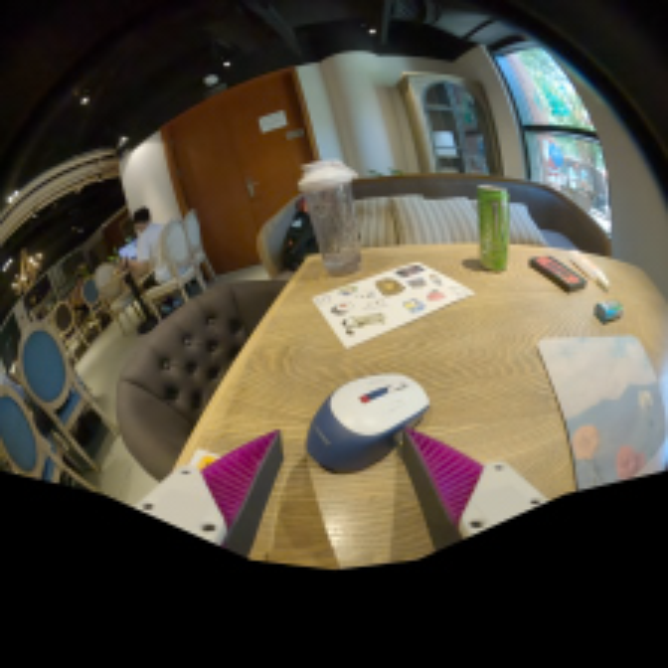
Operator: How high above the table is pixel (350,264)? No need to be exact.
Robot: 0.02 m
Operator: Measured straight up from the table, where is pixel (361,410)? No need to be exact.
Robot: 0.03 m
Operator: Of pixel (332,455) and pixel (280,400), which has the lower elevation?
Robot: pixel (280,400)
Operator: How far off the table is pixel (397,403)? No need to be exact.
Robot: 0.03 m
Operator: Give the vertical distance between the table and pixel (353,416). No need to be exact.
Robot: 0.03 m
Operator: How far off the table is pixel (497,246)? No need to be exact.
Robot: 0.05 m
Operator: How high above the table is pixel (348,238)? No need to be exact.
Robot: 0.07 m
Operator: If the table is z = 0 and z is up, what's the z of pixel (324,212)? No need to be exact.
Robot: 0.13 m
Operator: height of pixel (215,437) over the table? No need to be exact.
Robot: 0.00 m
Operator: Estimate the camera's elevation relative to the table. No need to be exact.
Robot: 0.20 m
